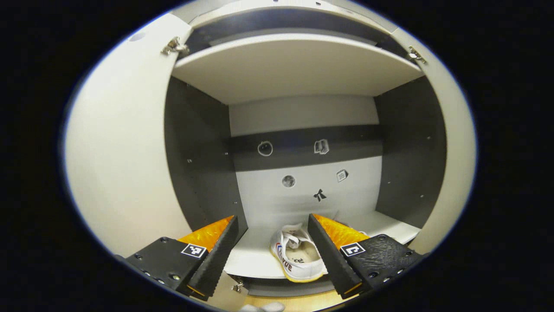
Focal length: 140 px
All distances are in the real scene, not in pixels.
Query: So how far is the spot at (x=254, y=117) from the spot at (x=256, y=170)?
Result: 6.7 in.
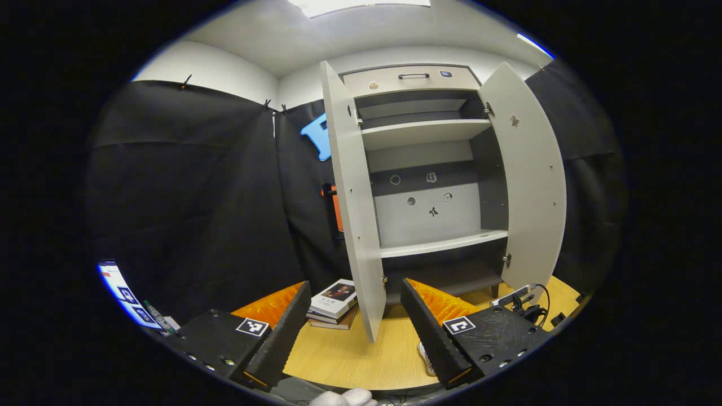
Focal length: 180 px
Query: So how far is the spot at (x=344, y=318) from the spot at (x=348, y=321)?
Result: 1.1 in.
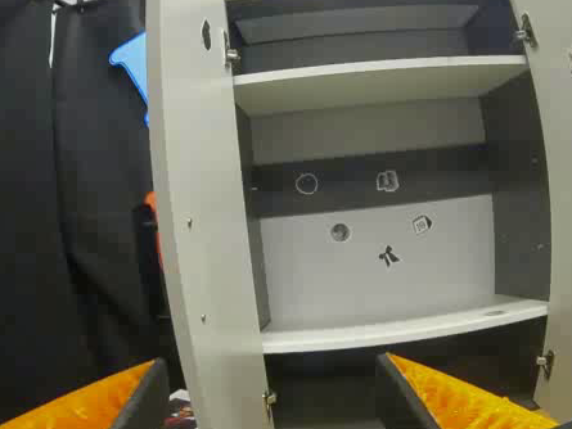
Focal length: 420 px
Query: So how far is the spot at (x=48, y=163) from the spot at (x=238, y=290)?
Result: 30.6 in.
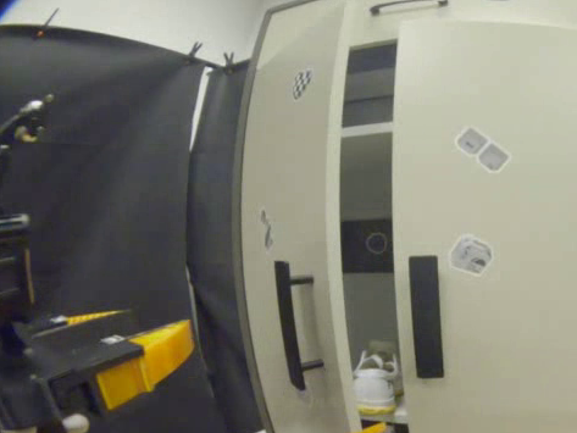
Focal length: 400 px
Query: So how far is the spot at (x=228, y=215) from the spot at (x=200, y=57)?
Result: 25.9 in.
